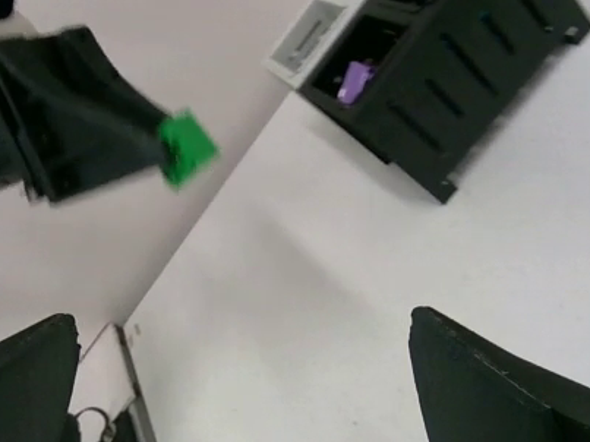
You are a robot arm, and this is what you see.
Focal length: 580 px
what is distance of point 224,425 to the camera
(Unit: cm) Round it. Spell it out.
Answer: Fifty-eight centimetres.
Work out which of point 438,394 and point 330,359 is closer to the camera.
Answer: Point 438,394.
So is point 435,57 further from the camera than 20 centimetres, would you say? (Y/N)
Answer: Y.
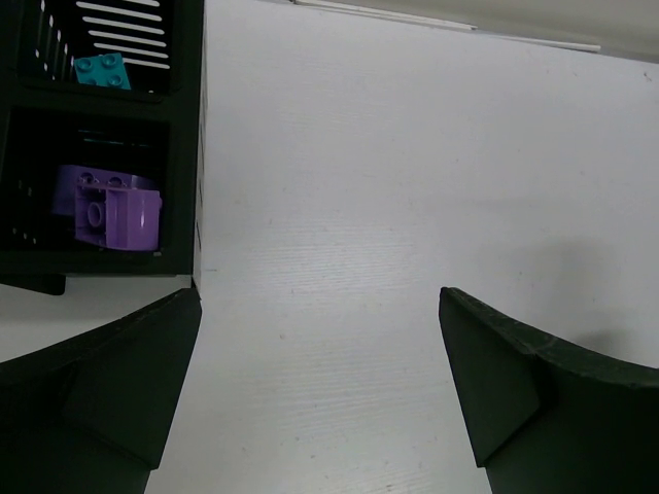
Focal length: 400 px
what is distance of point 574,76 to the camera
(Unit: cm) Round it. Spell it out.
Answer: Fifty-one centimetres.
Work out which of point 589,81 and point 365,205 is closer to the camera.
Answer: Point 365,205.
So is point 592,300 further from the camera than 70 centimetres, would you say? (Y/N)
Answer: N.
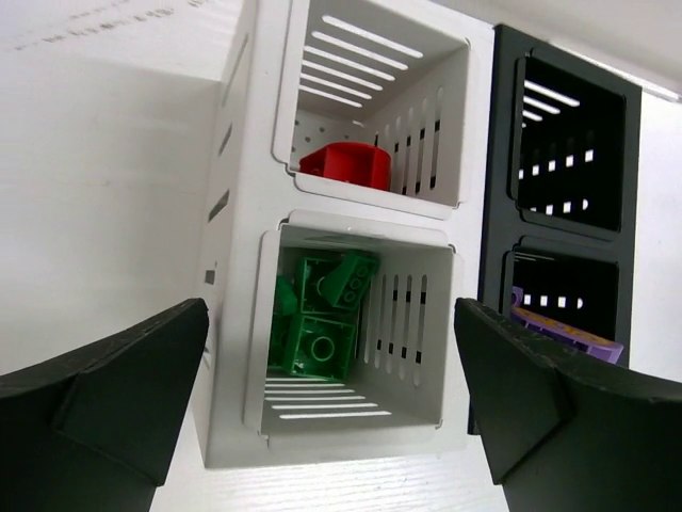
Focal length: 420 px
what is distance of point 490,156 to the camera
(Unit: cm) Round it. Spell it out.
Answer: Nineteen centimetres.
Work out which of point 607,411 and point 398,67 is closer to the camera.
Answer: Point 607,411.
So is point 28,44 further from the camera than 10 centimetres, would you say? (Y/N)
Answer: Y.
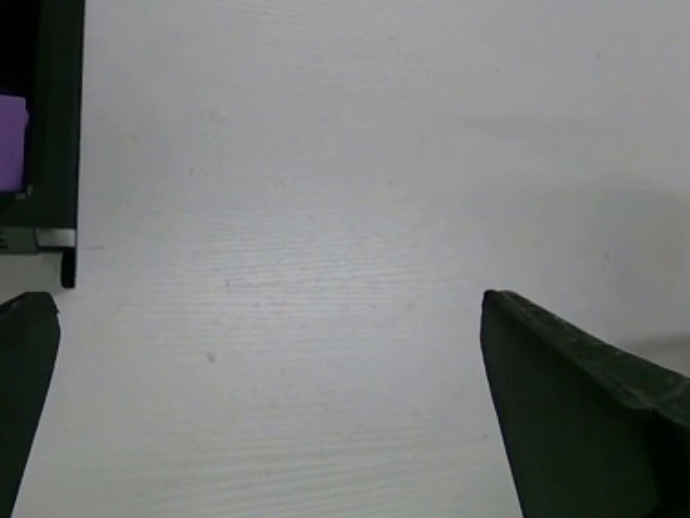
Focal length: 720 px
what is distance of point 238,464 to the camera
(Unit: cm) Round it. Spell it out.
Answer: Thirty-six centimetres.
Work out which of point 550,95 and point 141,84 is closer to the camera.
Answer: Point 141,84.
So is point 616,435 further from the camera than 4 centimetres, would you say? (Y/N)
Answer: Y.
